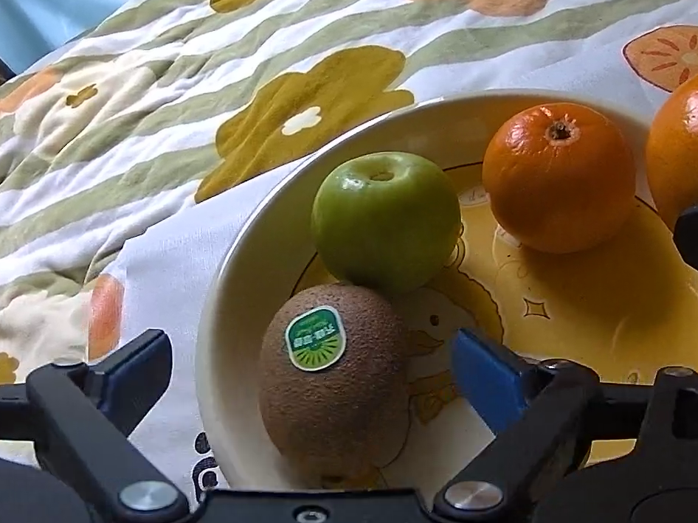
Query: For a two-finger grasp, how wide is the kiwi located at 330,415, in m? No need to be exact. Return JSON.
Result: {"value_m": 0.04}
